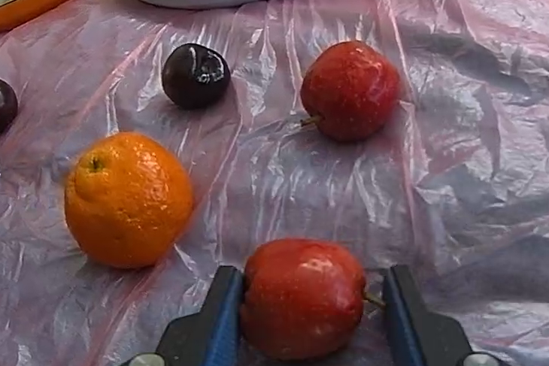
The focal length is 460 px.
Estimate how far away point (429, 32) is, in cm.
18.9
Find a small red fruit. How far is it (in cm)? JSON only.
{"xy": [302, 303], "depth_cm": 10.1}
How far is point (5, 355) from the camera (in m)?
0.12
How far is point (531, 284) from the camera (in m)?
0.11
